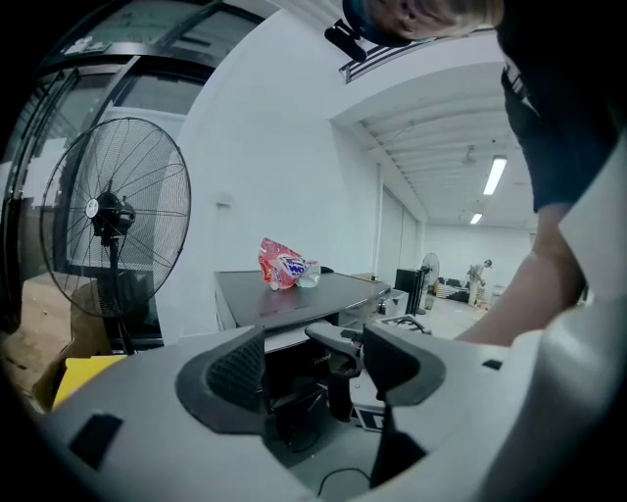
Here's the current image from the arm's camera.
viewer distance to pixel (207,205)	0.735 meters
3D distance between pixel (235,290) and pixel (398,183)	3.167 meters
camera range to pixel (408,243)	3.575 meters
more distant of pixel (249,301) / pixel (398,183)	pixel (398,183)
